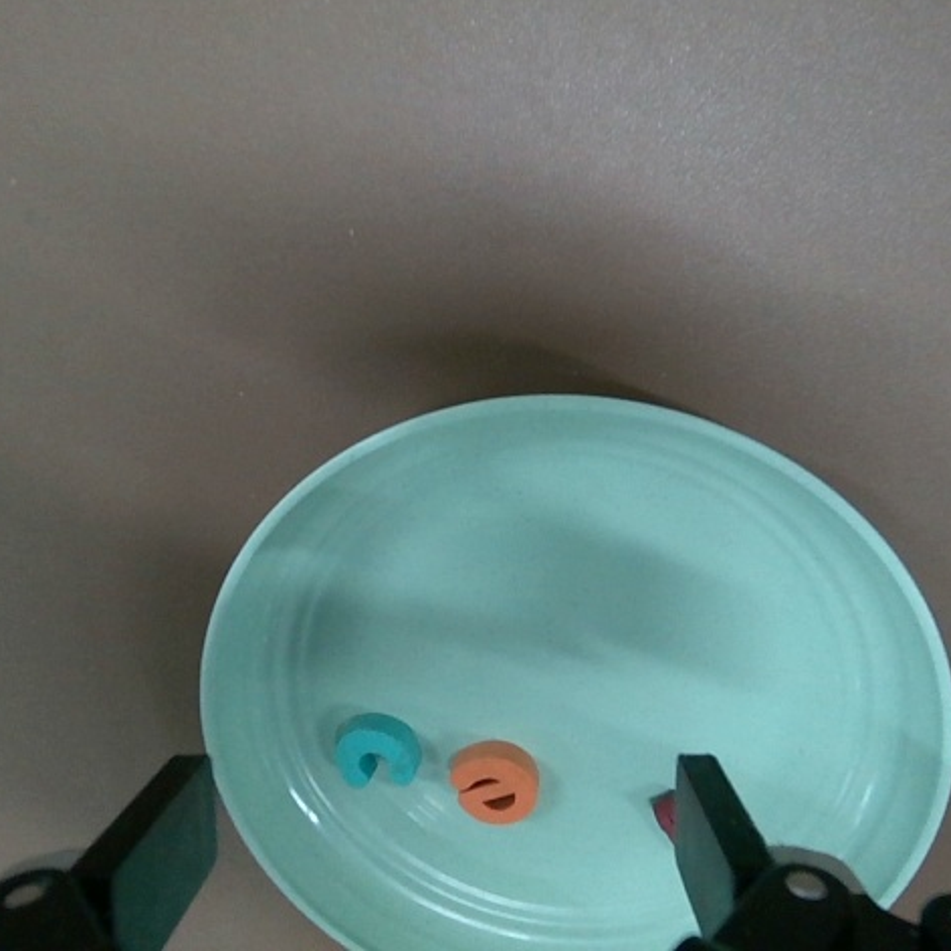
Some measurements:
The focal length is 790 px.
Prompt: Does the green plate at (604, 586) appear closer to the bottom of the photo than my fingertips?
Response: No.

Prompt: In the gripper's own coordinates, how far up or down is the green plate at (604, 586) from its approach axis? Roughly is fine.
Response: Shift 1 in up.

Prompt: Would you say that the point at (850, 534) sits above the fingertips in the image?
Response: Yes.

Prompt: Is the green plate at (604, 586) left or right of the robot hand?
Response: It's right for the green plate at (604, 586).

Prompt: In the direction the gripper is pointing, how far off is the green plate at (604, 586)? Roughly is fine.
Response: Still 2 in.

